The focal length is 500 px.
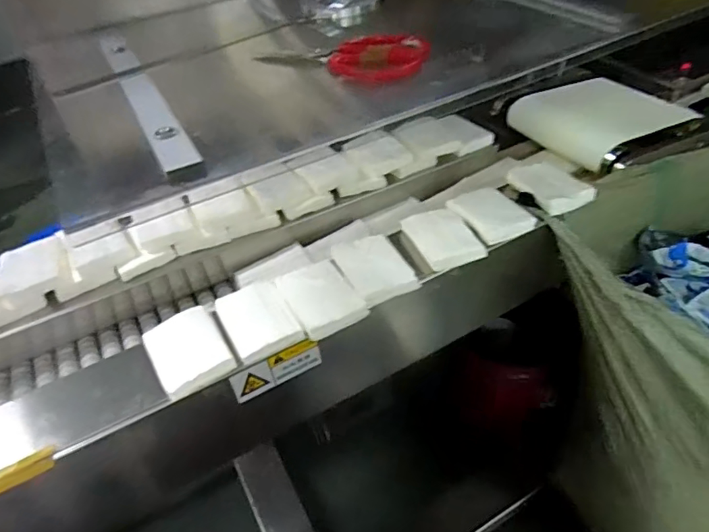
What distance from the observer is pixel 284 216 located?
28.47 inches

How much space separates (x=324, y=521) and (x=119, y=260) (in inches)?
35.99

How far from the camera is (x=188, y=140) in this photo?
0.43m

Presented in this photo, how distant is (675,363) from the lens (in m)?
0.70

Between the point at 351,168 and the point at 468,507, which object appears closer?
the point at 351,168

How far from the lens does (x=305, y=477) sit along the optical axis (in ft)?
4.18

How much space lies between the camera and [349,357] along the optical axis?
1407 millimetres

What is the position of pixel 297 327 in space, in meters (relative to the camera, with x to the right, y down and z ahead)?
(-0.062, 0.067, 0.549)

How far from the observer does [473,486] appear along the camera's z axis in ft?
4.17

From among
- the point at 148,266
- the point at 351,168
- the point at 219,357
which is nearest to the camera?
the point at 219,357

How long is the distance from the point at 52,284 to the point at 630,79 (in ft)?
3.21

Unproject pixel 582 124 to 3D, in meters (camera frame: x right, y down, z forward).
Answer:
(0.392, -0.243, 0.866)

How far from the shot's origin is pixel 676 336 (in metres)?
0.69

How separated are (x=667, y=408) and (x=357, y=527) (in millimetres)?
819

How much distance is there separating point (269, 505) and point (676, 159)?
110.6cm

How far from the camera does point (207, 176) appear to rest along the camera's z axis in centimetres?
39.5

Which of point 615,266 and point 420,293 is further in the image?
point 420,293

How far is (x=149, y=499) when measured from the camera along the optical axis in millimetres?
978

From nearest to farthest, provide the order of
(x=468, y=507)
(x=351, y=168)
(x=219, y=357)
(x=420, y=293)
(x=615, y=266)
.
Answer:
(x=219, y=357) < (x=351, y=168) < (x=615, y=266) < (x=468, y=507) < (x=420, y=293)

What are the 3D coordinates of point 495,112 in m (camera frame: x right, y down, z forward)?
(0.246, -0.269, 0.878)

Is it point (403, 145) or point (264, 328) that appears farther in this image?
point (403, 145)

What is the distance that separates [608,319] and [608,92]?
43.7 cm

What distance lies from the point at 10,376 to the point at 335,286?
0.44m
